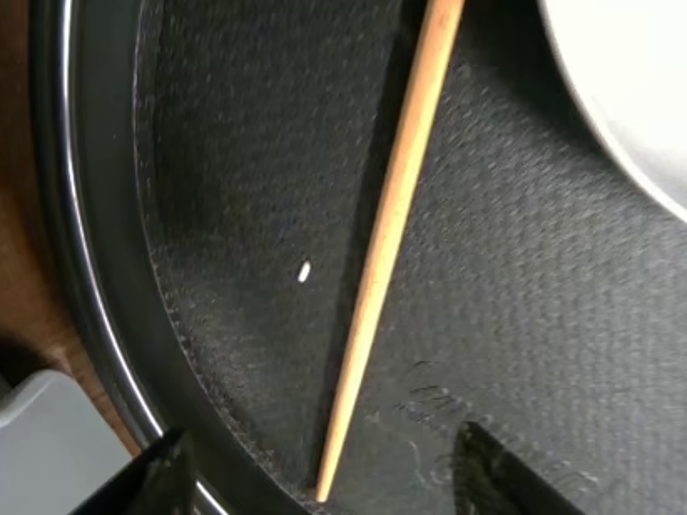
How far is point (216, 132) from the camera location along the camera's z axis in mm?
140

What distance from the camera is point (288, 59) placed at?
13.4cm

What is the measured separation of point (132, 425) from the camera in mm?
152

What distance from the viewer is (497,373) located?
0.556 ft

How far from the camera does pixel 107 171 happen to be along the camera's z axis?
0.444 feet

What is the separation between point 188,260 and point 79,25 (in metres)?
0.064

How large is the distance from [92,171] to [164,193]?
1.9 centimetres

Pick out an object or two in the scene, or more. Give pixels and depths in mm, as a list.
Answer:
- wooden chopstick [396, 211]: 146 mm

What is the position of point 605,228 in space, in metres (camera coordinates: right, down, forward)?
(0.073, -0.008, 0.153)

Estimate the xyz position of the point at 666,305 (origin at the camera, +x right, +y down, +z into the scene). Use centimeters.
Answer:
(9.6, 1.4, 16.2)

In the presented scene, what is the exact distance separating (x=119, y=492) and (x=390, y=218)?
0.319ft

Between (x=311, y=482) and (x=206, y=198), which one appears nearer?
(x=206, y=198)

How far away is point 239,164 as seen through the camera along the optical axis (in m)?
0.143

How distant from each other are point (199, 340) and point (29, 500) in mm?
59

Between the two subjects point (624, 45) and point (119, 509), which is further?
point (624, 45)

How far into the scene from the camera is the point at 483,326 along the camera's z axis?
0.535 ft

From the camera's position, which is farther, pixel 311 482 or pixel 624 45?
pixel 311 482

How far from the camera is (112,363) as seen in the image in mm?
144
